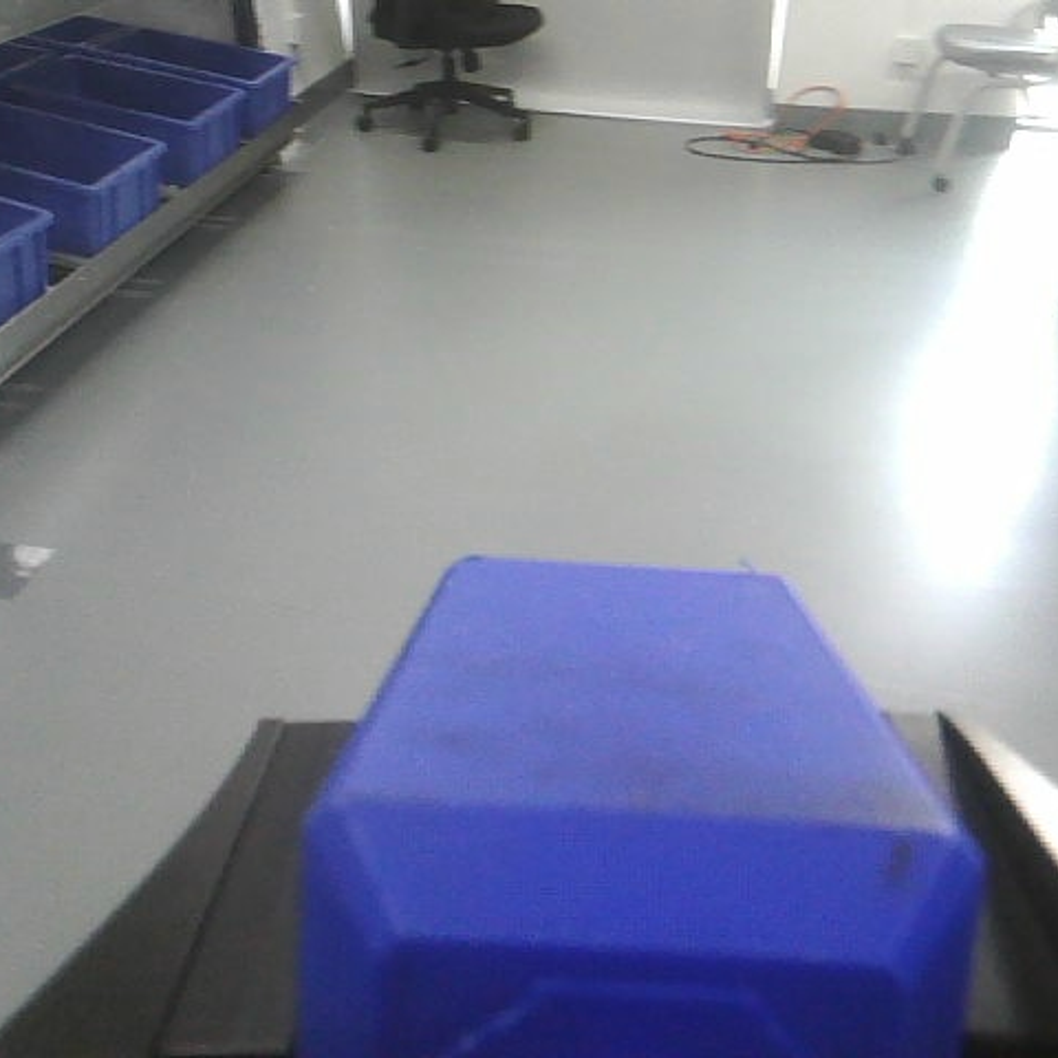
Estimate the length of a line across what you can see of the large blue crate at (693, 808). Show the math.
True size ≈ 4.1 cm
Edge pixels: (314, 808), (944, 808)
Size in pixels = 944 - 314 = 630 px
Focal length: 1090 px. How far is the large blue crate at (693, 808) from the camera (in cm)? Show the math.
Distance from the camera = focal length * true size / size in pixels = 1090 * 4.1 / 630 = 7.1 cm
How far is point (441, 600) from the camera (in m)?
0.106
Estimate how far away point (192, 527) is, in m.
1.832
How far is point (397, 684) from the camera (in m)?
0.088
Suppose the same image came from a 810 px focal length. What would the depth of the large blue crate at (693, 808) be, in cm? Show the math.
Distance from the camera = focal length * true size / size in pixels = 810 * 4.1 / 630 = 5.3 cm
